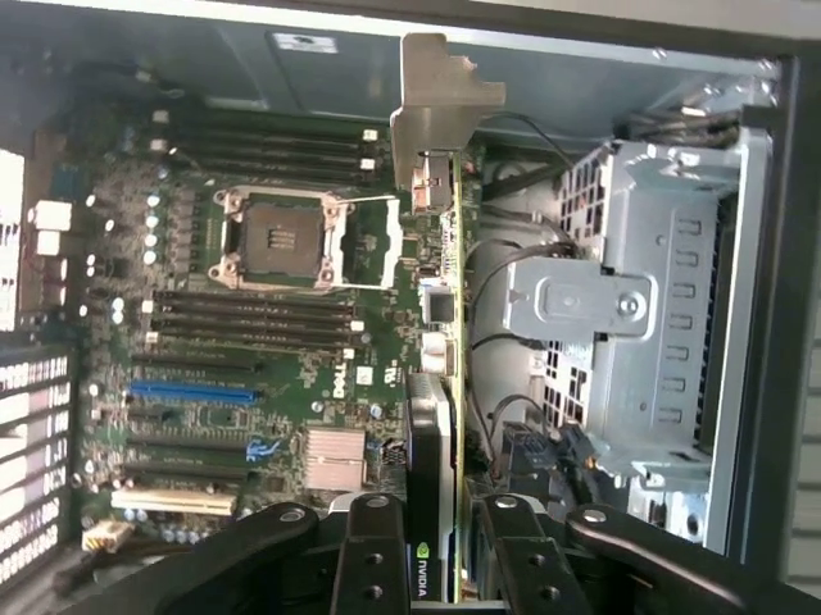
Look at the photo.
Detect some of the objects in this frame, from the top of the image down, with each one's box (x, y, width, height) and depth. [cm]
- green computer motherboard: [54, 106, 428, 437]; 37.0 cm
- black cable: [622, 109, 60, 17]; 29.7 cm
- black cable: [648, 127, 91, 22]; 26.2 cm
- black cable: [482, 165, 84, 36]; 38.7 cm
- black cable: [481, 204, 92, 39]; 39.0 cm
- black cable: [490, 393, 53, 45]; 36.1 cm
- black cable: [559, 456, 44, 48]; 29.9 cm
- black cable: [51, 538, 141, 59]; 31.3 cm

